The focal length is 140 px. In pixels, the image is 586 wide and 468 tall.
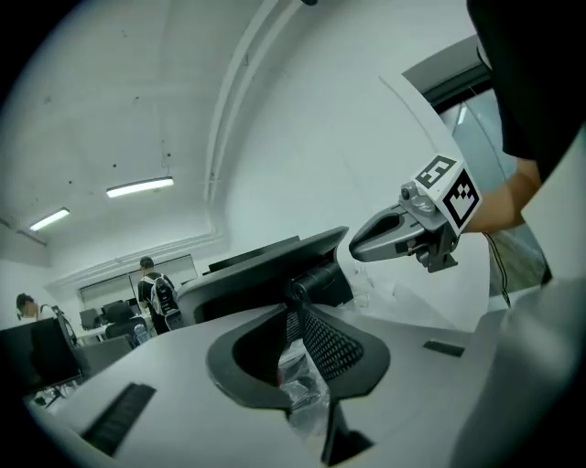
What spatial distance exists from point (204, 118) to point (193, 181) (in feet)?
5.489

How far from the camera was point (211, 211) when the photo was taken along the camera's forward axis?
10.687ft

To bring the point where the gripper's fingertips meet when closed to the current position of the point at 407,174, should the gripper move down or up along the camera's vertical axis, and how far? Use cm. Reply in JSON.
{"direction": "up", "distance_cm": 36.3}

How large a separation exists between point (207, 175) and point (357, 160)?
2.549 metres

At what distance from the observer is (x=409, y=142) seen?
0.494 meters

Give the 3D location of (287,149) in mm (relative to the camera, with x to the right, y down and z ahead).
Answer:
(-61, -805, 1187)

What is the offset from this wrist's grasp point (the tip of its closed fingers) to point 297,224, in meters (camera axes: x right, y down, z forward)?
(0.028, -0.150, 1.242)

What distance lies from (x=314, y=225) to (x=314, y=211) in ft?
0.392

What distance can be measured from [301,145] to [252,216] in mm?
1402

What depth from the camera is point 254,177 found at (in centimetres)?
181.6

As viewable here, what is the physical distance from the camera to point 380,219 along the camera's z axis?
0.679 ft

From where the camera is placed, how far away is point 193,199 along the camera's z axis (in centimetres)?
299.2

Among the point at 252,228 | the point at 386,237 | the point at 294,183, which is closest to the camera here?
the point at 386,237

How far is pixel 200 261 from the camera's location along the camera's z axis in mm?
3199

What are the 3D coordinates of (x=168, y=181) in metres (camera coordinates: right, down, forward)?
(-2.109, -0.898, 1.788)

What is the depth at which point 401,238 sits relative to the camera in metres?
0.144

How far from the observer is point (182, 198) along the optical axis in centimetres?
283.1

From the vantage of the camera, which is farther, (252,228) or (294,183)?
(252,228)

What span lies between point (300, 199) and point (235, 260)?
2.559 ft

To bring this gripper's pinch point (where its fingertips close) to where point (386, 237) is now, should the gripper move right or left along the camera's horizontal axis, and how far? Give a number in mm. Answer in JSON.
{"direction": "right", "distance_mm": 115}

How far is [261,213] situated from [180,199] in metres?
2.570

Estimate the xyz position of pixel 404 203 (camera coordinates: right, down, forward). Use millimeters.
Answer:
(170, -47, 177)

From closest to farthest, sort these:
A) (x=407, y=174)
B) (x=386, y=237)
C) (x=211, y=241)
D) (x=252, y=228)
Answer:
(x=386, y=237)
(x=407, y=174)
(x=252, y=228)
(x=211, y=241)

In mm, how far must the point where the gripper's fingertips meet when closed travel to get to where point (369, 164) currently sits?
868

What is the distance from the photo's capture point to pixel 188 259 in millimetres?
3074

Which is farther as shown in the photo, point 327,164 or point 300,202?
point 300,202
